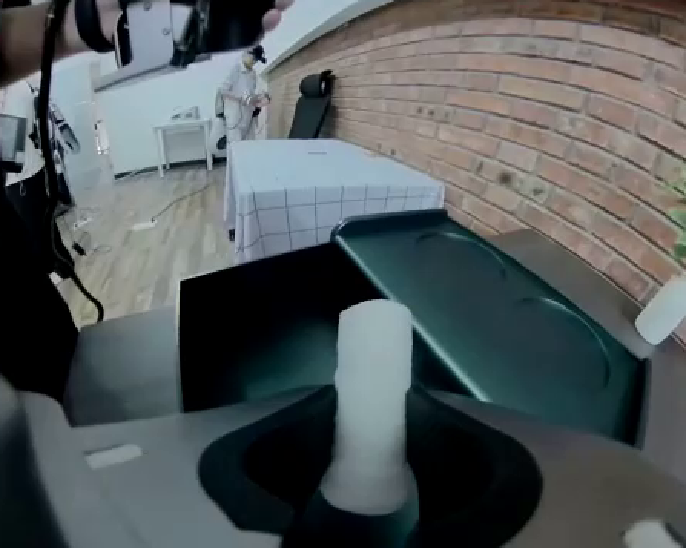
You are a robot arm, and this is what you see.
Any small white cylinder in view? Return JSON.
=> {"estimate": true}
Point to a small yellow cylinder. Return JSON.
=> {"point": null}
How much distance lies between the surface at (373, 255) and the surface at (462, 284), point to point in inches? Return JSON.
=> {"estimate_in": 2.6}
